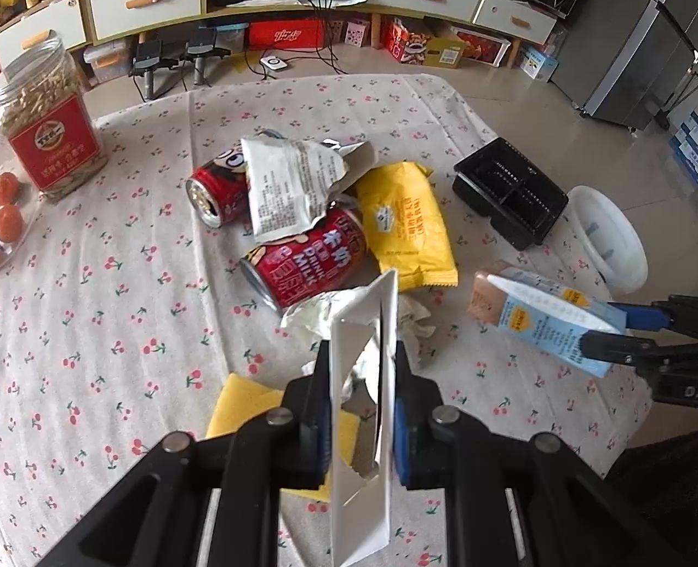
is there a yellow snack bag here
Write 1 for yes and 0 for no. 1
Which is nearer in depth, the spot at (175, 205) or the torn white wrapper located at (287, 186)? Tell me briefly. The torn white wrapper located at (287, 186), by the look of it.
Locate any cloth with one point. (493, 397)
